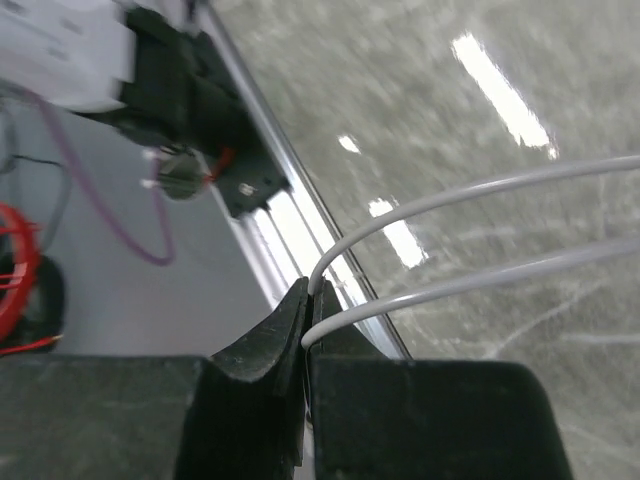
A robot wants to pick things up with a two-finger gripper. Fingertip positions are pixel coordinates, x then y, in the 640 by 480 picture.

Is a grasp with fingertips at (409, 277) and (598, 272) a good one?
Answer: Yes

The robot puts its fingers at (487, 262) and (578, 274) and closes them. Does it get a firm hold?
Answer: No

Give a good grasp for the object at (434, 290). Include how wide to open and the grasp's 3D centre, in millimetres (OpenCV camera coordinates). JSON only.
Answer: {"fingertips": [[525, 241], [538, 294]], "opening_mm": 27, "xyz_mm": [103, 15, 197]}

